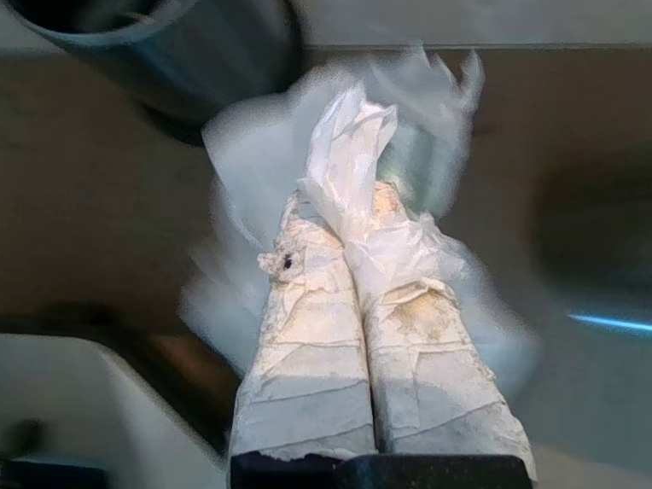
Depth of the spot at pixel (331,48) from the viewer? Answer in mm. 676 millimeters
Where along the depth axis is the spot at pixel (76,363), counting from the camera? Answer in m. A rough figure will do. 0.42 meters
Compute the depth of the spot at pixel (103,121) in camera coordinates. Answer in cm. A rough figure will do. 70 centimeters
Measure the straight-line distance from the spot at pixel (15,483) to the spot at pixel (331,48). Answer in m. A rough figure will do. 0.56 meters
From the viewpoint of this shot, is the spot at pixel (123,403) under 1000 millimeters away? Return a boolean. true
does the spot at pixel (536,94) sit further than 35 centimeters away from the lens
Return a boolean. true
